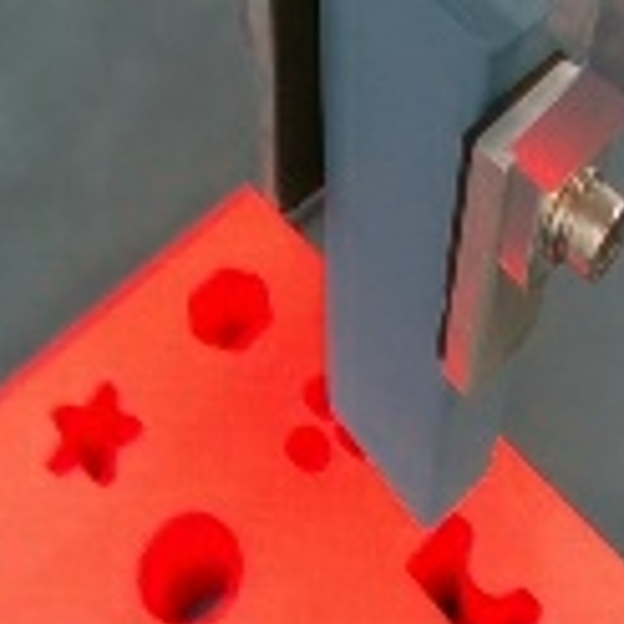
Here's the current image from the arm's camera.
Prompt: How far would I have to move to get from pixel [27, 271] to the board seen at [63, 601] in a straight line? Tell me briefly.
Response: Going straight from pixel [27, 271] to the board seen at [63, 601] covers 137 millimeters.

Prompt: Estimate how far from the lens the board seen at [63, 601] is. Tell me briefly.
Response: The board seen at [63, 601] has a depth from the camera of 283 millimeters.

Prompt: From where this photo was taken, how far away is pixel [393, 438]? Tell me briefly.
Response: Pixel [393, 438] sits 178 millimeters from the camera.

